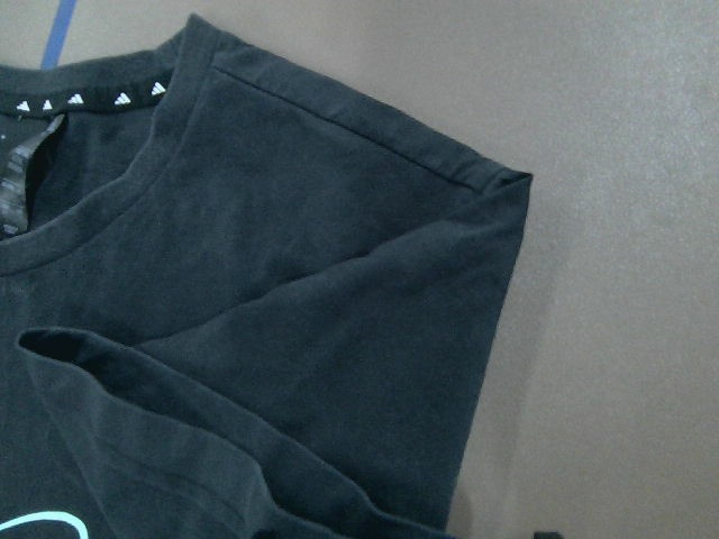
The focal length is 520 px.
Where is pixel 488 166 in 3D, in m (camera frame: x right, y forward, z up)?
(0.044, 0.179, 0.035)

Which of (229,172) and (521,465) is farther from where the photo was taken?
(229,172)

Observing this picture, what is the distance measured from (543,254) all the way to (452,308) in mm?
36

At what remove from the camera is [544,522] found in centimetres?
16.0

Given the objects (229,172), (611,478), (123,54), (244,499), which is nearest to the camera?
(611,478)

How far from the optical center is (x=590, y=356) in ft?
0.542

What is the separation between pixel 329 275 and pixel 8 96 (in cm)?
19.0

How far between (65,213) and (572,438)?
212 millimetres

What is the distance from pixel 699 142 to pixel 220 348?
0.179 m

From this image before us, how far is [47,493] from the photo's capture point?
20.2 centimetres

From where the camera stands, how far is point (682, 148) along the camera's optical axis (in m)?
0.169

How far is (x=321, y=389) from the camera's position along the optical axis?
7.17 inches

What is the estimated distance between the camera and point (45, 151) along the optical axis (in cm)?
23.3

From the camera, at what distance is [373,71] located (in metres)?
0.203

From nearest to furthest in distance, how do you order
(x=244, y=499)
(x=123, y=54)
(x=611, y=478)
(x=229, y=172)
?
1. (x=611, y=478)
2. (x=244, y=499)
3. (x=229, y=172)
4. (x=123, y=54)

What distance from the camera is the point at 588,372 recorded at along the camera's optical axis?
0.540 ft

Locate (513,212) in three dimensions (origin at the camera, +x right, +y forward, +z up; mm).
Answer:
(50, 171, 18)

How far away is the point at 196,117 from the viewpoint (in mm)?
212

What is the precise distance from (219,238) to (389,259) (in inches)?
2.77

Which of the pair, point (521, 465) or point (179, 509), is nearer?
point (521, 465)

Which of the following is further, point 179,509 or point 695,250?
point 179,509

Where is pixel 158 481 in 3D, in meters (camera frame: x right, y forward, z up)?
(-0.075, 0.192, -0.079)

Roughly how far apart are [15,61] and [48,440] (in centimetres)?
18.6
